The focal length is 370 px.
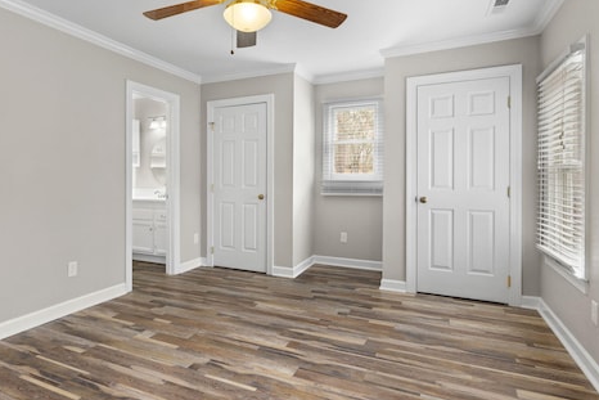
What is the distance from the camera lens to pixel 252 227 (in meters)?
4.61

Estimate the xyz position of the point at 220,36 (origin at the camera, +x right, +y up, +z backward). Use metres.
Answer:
(-0.74, 1.53, -3.33)

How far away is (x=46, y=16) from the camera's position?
9.11ft

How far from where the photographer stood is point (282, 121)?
4.38 metres

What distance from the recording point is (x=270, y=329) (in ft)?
9.59

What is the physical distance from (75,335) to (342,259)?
3.18 meters

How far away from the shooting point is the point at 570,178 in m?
2.66

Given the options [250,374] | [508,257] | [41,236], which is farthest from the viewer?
[508,257]

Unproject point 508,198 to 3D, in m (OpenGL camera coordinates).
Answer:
(1.89, 0.02, -3.50)

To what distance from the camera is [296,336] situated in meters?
2.82

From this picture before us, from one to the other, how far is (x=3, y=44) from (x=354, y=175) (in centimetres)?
380

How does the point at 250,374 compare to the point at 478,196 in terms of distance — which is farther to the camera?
the point at 478,196

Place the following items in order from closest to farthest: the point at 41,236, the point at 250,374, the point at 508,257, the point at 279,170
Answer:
1. the point at 250,374
2. the point at 41,236
3. the point at 508,257
4. the point at 279,170

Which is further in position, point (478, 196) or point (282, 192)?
point (282, 192)

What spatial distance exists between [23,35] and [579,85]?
394 cm

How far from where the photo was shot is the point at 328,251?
504cm

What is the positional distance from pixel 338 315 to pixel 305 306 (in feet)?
1.16

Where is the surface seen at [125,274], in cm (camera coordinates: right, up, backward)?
(-179, -76, -372)

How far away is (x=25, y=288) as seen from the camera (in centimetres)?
278

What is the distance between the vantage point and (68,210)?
309cm

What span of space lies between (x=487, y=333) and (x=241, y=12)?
2.86 meters

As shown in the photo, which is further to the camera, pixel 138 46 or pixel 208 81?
pixel 208 81

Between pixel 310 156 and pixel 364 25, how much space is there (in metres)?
2.02
